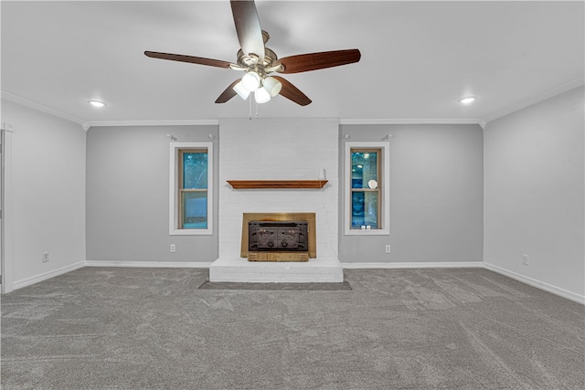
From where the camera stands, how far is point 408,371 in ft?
5.75

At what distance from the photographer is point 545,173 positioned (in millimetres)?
3191

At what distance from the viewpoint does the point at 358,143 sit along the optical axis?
14.2 ft

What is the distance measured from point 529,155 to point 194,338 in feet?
14.6

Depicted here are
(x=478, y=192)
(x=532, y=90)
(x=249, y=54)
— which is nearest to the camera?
(x=249, y=54)

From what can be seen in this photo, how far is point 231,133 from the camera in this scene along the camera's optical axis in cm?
414

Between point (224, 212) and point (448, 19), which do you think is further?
point (224, 212)

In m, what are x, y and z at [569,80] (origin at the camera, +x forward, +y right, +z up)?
(2.77, 2.96, 1.22)

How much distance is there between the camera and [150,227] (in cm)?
434

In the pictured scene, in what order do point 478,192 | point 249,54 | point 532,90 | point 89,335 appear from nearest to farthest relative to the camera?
point 249,54, point 89,335, point 532,90, point 478,192

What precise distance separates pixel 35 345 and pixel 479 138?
5.94m

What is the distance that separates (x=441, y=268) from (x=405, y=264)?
0.54 meters

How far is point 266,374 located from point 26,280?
144 inches

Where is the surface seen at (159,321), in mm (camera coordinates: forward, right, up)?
(2422, -1240, -1184)

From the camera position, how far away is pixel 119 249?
436cm

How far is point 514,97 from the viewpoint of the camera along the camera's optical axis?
10.6 feet

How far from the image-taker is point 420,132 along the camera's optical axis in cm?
428

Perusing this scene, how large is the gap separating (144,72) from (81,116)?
232cm

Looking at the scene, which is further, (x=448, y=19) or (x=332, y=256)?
(x=332, y=256)

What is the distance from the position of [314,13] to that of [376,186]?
322 centimetres

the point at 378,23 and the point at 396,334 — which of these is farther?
the point at 396,334

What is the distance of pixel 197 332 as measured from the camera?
87.8 inches

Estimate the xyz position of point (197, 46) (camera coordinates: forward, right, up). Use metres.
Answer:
(2.08, -0.76, 1.19)
